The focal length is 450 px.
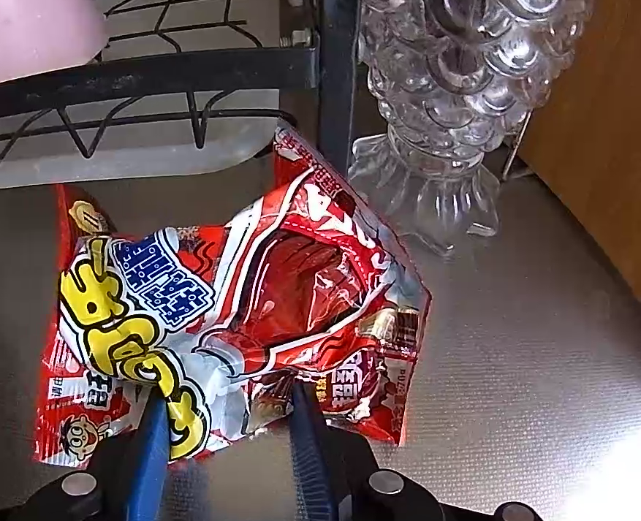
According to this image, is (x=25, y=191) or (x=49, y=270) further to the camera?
(x=25, y=191)

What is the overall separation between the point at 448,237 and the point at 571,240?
0.210 ft

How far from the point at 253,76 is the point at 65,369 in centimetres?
8.7

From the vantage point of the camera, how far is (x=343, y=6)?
94mm

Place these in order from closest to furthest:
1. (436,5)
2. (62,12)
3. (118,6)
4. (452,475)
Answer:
(436,5)
(452,475)
(62,12)
(118,6)

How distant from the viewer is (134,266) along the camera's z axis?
0.346ft

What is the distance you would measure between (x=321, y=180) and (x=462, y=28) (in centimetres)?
5.4

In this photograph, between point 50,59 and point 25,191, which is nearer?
point 50,59

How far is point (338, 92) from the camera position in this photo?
0.113 m

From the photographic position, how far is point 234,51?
0.097 m

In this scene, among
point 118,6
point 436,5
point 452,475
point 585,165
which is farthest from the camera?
point 118,6

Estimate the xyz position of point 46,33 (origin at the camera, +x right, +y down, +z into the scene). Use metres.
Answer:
(-0.101, -0.093, 0.136)

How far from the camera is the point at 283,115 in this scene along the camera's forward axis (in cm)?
15.6

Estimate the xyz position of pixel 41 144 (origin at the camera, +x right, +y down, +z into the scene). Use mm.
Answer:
(-103, -47, 142)

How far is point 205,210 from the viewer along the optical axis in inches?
6.52

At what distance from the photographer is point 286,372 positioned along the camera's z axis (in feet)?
0.376

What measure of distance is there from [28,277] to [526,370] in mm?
184

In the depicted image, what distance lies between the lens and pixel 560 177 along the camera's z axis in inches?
7.00

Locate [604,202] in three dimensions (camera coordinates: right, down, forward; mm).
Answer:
(121, -26, 160)

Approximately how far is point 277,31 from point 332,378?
15.9 cm

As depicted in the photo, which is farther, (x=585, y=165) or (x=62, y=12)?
(x=585, y=165)

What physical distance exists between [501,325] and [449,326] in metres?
0.020

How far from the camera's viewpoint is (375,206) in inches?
6.42
